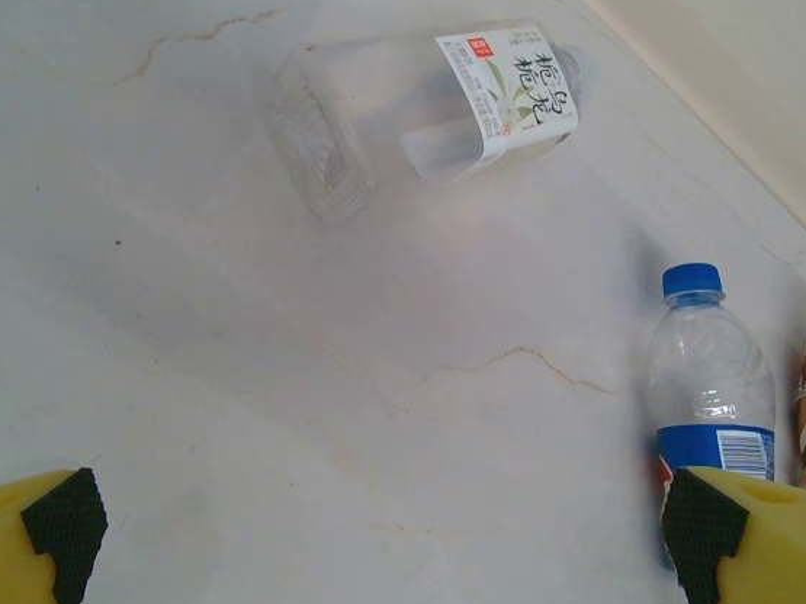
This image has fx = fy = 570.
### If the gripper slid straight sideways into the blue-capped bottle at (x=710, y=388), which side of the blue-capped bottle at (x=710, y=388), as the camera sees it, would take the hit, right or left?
left

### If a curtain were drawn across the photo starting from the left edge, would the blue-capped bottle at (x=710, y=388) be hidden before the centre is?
no

